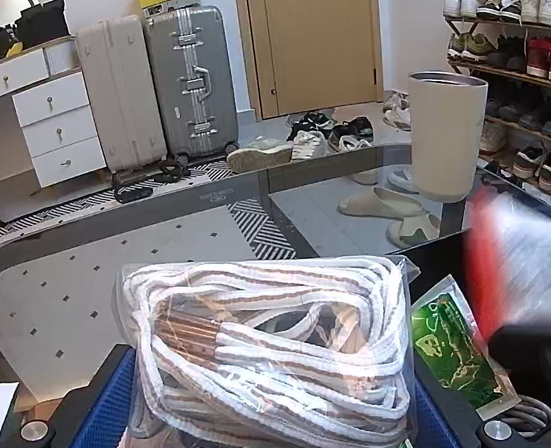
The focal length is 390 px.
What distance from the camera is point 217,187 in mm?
486

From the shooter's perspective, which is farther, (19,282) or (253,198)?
(253,198)

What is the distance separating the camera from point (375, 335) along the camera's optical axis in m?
0.10

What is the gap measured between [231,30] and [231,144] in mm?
772

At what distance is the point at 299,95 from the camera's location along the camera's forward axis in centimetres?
241.8

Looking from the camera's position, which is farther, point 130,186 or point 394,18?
point 394,18

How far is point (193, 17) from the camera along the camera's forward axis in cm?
151.2

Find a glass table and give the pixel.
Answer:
(183, 206)

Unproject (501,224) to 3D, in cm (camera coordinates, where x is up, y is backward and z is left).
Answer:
(0.1, -13.7, -9.0)

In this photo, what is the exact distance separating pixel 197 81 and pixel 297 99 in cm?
93.2

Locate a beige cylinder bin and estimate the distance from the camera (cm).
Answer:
[446,137], 35.4 cm

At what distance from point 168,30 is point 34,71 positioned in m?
0.61

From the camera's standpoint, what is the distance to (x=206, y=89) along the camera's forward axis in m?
1.69

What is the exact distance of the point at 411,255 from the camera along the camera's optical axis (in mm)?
195

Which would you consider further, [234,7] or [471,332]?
[234,7]

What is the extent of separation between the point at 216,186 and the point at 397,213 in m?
0.23

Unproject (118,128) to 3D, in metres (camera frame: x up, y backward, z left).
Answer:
(0.446, -1.648, 0.716)

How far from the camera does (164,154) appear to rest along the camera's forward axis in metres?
1.79

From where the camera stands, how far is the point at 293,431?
0.291ft
